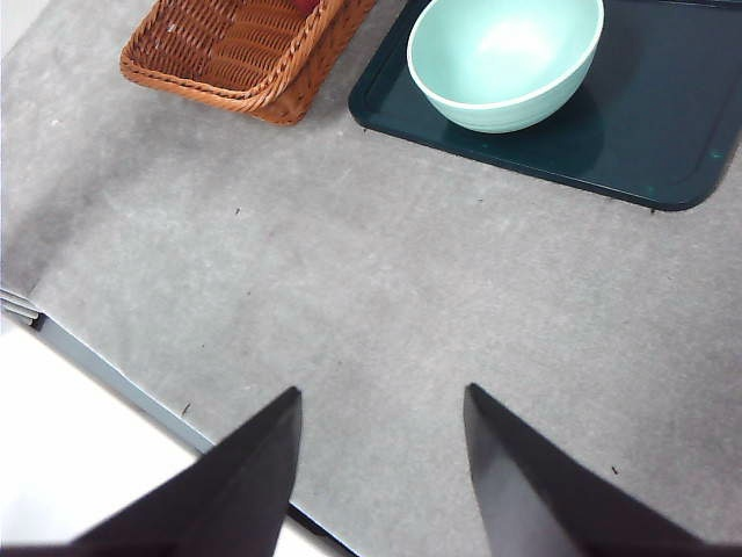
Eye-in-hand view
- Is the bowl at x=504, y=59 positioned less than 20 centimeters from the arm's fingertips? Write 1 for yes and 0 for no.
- 0
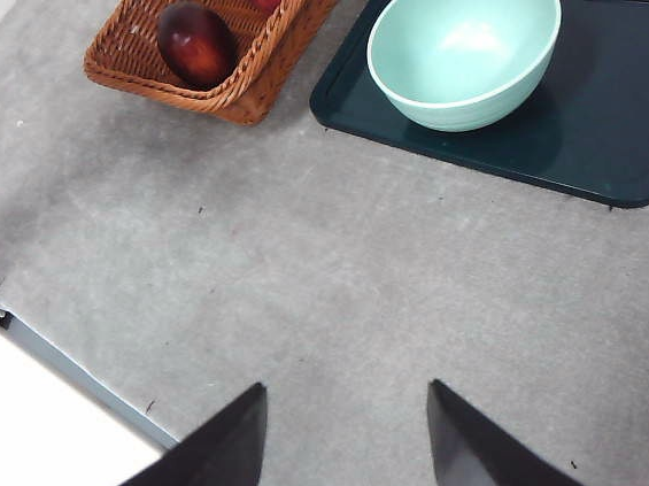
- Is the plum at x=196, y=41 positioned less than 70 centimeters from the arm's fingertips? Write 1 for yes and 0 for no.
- 1
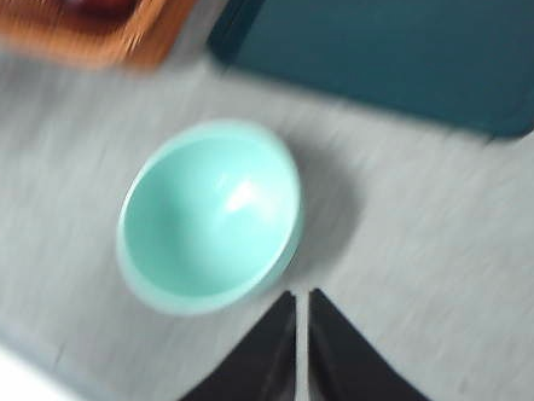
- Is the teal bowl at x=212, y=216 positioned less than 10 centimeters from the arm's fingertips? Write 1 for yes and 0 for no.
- 0
